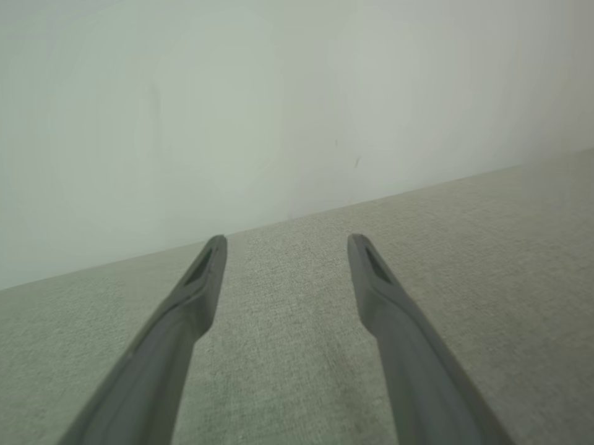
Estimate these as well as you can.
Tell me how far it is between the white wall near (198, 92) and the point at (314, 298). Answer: 32.7 cm.
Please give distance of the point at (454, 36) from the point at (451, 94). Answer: 8.1 cm.
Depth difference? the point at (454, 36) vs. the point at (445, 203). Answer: 17.4 cm.
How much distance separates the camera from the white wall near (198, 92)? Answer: 38.6 cm.
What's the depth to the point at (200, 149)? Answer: 41.1 cm.
